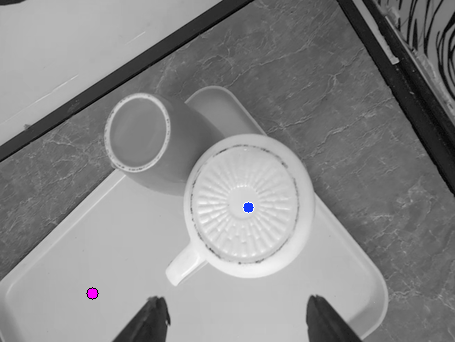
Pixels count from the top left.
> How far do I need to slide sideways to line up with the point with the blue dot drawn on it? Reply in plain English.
The side-to-side move that centers the gripper on the point with the blue dot drawn on it is 9 mm right.
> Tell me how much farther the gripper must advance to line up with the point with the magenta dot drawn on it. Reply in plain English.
Ignoring sideways offset, the point with the magenta dot drawn on it is ahead of the fingertips along the tool axis by 122 mm.
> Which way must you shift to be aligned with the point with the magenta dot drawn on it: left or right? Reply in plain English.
Relative to my fingers, the point with the magenta dot drawn on it is on my left.
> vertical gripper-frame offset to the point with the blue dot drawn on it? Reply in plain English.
Aligning the fingers with the point with the blue dot drawn on it, as seen in the wrist camera, takes a vertical move of 2 mm up.
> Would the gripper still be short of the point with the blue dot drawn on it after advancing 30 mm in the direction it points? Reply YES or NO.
YES
